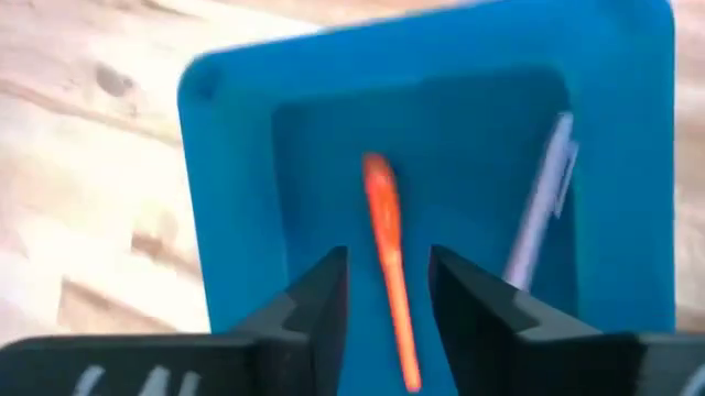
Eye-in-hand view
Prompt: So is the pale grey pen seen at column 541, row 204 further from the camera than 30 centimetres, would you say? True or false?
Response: false

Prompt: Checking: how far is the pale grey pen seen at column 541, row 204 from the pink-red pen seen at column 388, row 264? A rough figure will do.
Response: 9 centimetres

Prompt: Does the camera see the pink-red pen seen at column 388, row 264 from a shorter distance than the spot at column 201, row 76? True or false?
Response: false

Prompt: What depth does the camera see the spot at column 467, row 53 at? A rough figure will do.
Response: 19 centimetres

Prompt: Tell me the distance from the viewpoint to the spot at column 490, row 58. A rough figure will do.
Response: 19 centimetres

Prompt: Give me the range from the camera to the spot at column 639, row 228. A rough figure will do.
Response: 18 centimetres

